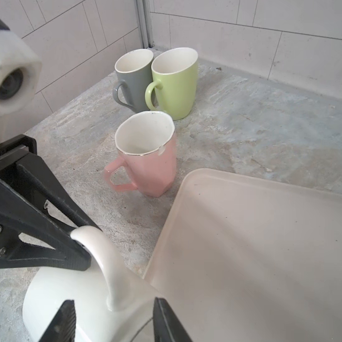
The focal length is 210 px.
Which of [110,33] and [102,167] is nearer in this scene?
[102,167]

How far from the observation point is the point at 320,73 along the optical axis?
46.3 centimetres

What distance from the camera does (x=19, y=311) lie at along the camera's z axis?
262 mm

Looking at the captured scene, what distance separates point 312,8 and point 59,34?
56.0cm

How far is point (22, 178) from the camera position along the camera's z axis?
0.142 metres

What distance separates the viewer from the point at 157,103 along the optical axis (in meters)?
0.470

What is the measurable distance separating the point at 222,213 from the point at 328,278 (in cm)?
13.0

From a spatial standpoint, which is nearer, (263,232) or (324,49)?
(263,232)

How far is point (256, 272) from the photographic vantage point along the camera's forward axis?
0.296 metres

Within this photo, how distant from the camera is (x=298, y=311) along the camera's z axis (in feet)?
0.884

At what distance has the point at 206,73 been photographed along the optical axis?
1.976 feet

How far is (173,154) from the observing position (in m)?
0.322

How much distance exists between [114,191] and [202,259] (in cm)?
19.0

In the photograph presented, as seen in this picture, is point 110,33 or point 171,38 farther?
point 110,33

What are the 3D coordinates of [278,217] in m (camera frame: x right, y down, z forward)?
(0.142, 0.063, 0.341)

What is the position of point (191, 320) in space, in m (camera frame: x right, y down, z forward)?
(0.022, 0.172, 0.261)

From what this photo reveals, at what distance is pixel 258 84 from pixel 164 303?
1.764ft
